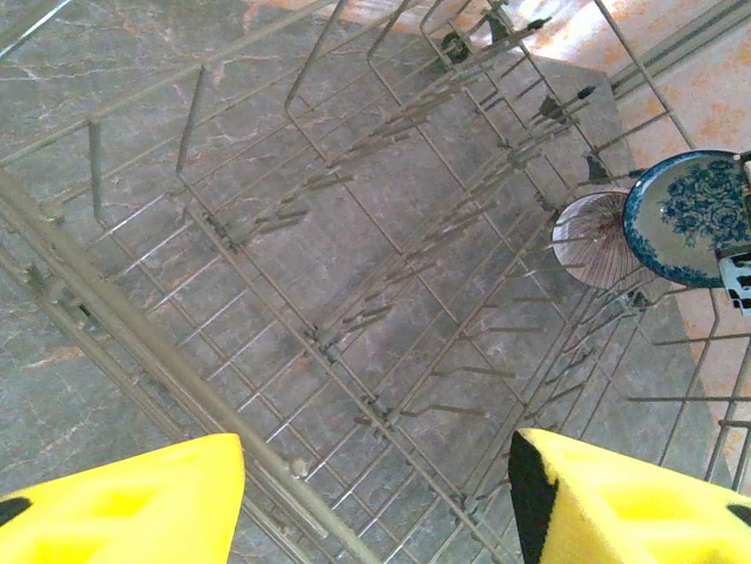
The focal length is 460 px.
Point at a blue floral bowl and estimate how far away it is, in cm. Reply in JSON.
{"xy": [684, 214], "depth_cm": 39.8}
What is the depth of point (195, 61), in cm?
39.7
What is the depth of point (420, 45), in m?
0.526
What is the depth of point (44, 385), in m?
0.297
